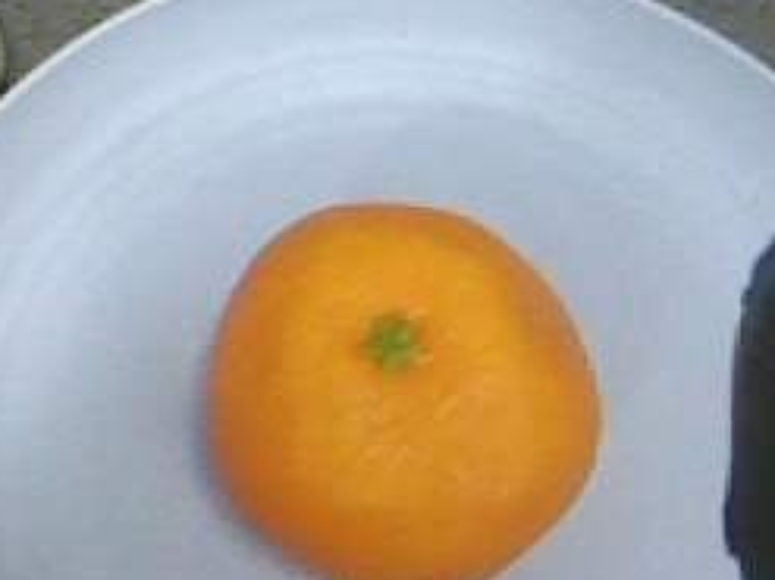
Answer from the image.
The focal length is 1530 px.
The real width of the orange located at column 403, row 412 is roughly 7.1 centimetres.
